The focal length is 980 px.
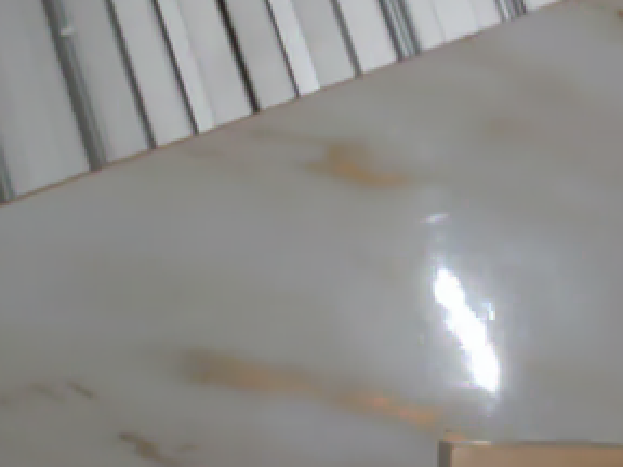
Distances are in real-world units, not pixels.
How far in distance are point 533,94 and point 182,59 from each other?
0.147 metres

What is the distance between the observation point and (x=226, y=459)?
38.1 centimetres

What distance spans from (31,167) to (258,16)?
0.115 meters

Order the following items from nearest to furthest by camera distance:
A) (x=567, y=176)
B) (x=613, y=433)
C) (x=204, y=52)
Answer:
(x=613, y=433) → (x=567, y=176) → (x=204, y=52)

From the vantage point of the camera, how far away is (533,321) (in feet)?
1.202

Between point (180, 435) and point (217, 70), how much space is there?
151 millimetres

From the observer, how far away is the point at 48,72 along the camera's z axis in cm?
43.4

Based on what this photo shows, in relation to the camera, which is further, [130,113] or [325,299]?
[130,113]

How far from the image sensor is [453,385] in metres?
0.368

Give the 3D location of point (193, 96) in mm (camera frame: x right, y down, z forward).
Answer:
(-49, -57, 418)

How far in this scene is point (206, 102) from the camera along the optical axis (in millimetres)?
417

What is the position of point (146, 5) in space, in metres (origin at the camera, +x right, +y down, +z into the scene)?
(-0.070, -0.097, 0.431)

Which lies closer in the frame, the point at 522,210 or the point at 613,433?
the point at 613,433

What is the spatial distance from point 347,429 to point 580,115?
0.500 ft

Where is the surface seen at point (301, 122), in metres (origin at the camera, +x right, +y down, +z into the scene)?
(-0.004, -0.045, 0.403)

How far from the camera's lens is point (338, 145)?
0.397 meters

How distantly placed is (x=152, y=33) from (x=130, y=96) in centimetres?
2.9

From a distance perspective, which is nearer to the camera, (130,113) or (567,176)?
(567,176)

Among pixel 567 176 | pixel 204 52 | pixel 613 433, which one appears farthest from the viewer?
pixel 204 52

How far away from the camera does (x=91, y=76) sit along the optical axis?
1.411 feet

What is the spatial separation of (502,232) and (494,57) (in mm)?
72

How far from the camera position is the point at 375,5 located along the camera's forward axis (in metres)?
0.409

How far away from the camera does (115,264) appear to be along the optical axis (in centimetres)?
40.7
